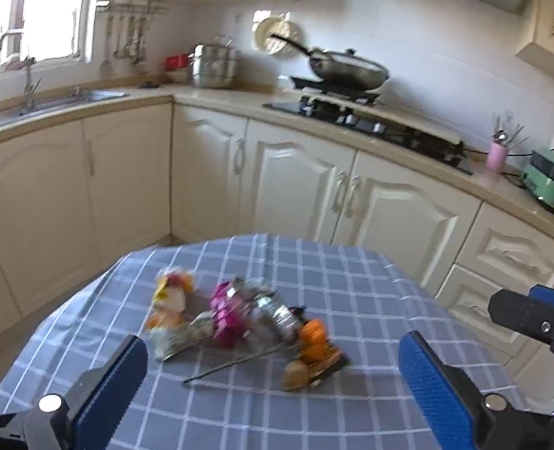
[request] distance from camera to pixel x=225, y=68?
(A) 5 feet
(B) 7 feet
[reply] A
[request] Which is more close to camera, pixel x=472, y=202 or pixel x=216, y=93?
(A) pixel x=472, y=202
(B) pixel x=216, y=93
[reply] A
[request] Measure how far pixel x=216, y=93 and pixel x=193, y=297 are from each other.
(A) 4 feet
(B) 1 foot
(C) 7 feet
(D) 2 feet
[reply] A
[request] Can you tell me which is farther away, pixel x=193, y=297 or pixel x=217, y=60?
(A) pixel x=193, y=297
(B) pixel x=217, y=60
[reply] B
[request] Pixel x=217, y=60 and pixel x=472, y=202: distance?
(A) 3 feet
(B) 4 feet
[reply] B
